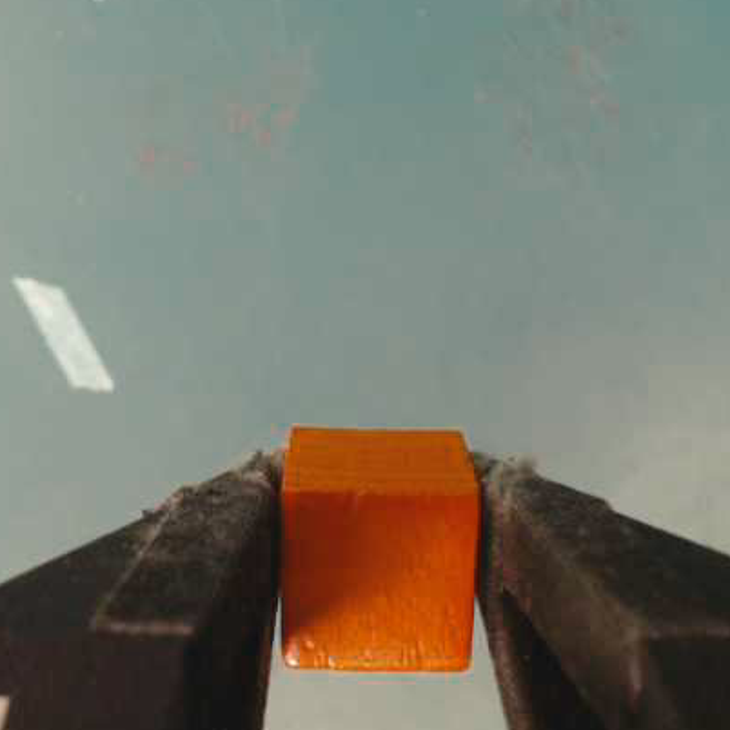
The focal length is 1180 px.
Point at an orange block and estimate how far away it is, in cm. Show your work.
Location: (378, 567)
Edge pixels: (381, 431), (381, 672)
Size in the image = 672 − 431 = 241 px
True size ≈ 2.8 cm
Depth = focal length × true size / size in the image = 1180 × 2.8 / 241 = 13.7 cm
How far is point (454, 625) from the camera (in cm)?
13.0
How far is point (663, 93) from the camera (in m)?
0.294
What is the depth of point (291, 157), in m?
0.300
